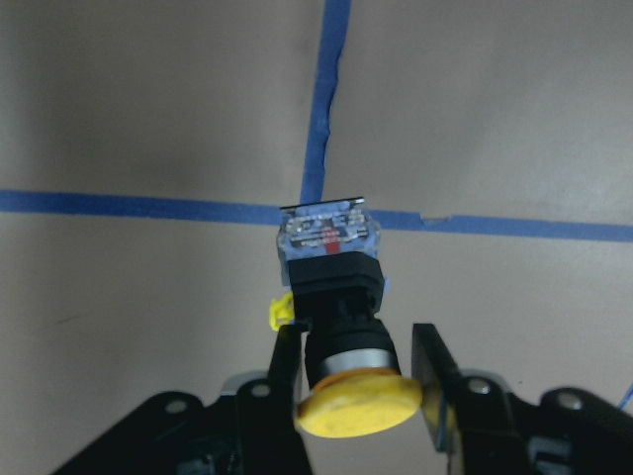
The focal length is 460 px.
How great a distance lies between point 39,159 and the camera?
0.603ft

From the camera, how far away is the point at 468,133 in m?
0.204

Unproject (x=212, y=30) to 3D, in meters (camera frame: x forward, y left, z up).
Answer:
(0.170, 0.041, 0.076)

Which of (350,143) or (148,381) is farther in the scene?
(148,381)

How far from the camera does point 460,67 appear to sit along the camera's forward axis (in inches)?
7.47

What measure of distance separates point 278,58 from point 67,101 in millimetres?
82

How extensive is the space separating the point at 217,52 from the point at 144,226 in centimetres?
8.1

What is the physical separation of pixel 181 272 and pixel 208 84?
88mm

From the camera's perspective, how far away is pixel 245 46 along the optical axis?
174 mm

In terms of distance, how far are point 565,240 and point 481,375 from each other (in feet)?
0.515

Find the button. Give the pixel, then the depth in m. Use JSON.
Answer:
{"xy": [332, 286], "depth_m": 0.149}

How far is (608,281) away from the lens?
261mm

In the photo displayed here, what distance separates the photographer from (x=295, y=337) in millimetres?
142

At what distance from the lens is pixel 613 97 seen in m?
0.206

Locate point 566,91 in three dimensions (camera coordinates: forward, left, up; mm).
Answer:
(201, -106, 63)

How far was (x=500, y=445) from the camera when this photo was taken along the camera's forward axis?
8.1cm

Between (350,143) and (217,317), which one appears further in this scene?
(217,317)

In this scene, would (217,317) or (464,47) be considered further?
(217,317)
